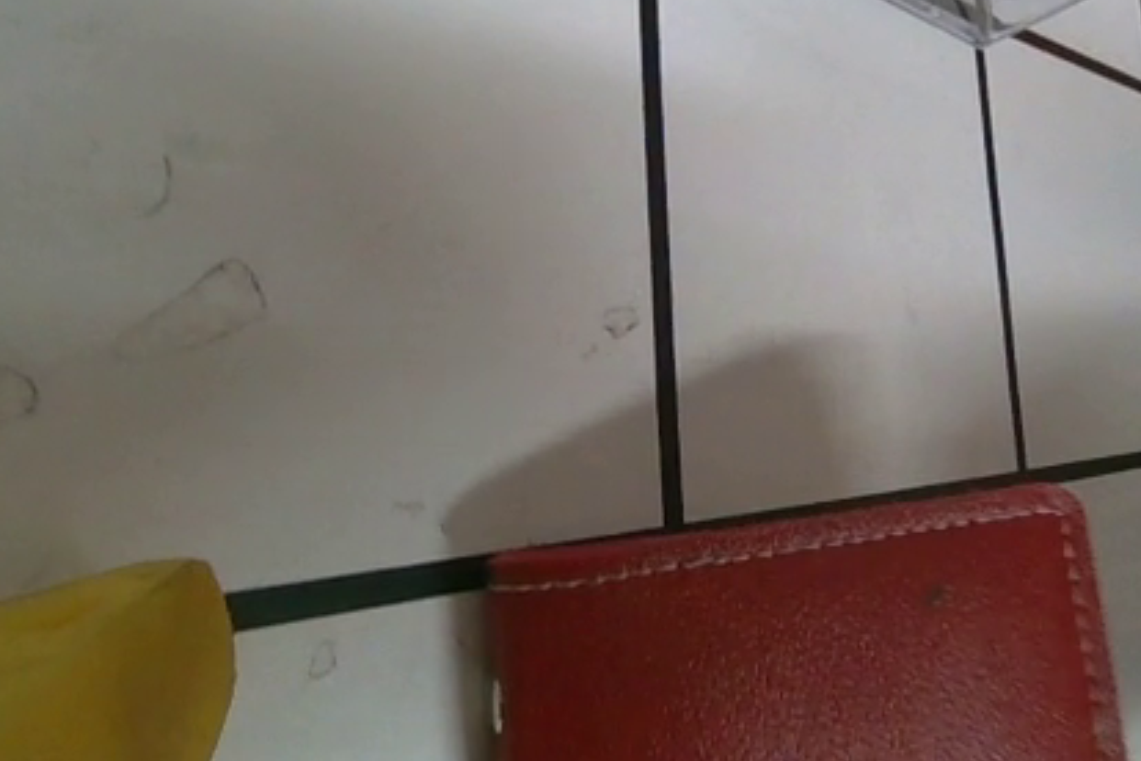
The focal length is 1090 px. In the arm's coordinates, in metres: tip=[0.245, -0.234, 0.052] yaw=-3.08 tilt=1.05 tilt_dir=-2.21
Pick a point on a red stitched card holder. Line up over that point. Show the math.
Red stitched card holder: at (866, 690)
Spot straight below the gripper: (427, 595)
Offset right in the picture ≈ 0.041 m
Offset up in the picture ≈ -0.012 m
Picture right, in the arm's axes = (cos(yaw), sin(yaw)) = (cos(-3.08), sin(-3.08)) = (-0.998, -0.062)
Picture up, in the arm's axes = (-sin(yaw), cos(yaw)) = (0.062, -0.998)
Move = offset right · picture right + offset up · picture up = 0.041 · (-0.998, -0.062) + (-0.012) · (0.062, -0.998) = (-0.042, 0.009) m
New position = tip + move = (0.245, -0.234) + (-0.042, 0.009) = (0.203, -0.225) m
Length of the move = √((-0.042)² + 0.009²) = 0.043 m
Lined up before moving (within 0.02 m)? 0.043 ≥ 0.02, so no
